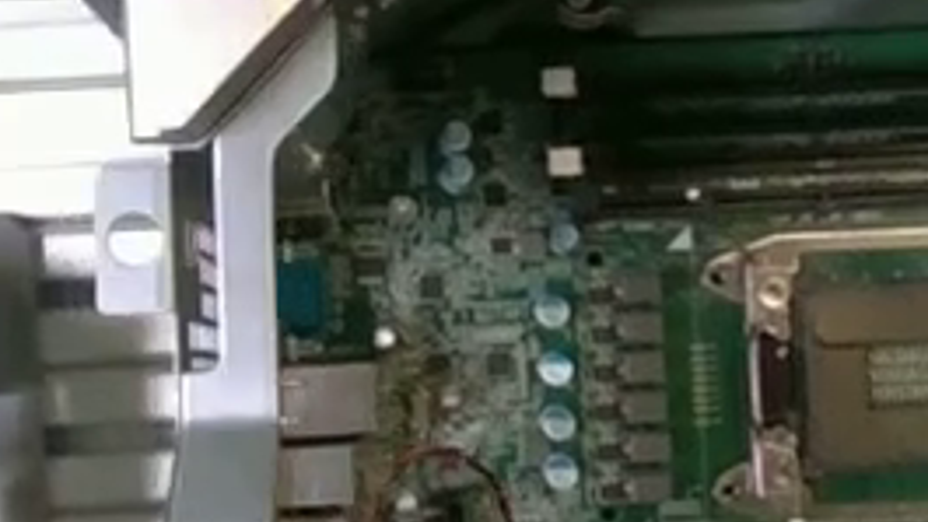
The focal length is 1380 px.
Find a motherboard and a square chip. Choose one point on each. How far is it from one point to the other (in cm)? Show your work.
Motherboard: pixel (814, 492), depth ≈ 36.1 cm
Square chip: pixel (901, 362), depth ≈ 36.2 cm
Offset across the image ≈ 4.1 cm
Depth offset = 36.2 - 36.1 = 0.1 cm
Straight-line distance = √(offset across the image² + depth offset²) = √(4.1² + 0.1²) = 4.1 cm
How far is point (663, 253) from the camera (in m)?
0.36
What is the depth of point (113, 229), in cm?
22.6
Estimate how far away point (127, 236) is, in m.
0.23
